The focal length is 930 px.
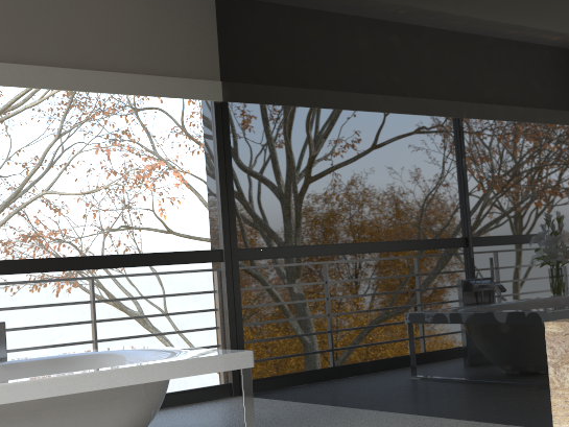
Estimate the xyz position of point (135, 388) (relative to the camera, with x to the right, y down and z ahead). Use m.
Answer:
(-0.71, 0.84, 4.44)

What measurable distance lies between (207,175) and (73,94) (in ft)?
28.8

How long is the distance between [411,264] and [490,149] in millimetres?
870

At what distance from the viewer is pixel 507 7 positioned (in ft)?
15.6

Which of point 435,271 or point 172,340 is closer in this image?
point 435,271

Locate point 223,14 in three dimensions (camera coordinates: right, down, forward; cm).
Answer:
(-45, -148, 688)

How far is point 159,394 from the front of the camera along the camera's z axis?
4600 millimetres

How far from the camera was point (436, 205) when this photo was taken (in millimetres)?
5191

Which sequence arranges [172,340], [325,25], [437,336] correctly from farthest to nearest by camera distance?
[172,340], [325,25], [437,336]

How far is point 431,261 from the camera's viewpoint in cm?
523

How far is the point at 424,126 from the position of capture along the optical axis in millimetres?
5257

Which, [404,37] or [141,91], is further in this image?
[141,91]

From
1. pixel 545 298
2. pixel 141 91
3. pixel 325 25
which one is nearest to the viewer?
pixel 545 298

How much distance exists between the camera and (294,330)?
6259 millimetres

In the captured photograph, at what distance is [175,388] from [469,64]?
458 cm

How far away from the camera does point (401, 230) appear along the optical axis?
5.42 meters

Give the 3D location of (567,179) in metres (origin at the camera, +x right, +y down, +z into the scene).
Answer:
(1.38, -0.17, 4.49)

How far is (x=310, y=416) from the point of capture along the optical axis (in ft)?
18.4

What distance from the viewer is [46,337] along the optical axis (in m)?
7.53

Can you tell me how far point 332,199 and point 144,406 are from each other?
6.53 feet

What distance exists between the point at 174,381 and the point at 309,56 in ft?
11.7

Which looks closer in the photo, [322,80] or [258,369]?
[322,80]

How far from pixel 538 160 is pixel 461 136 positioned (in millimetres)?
531
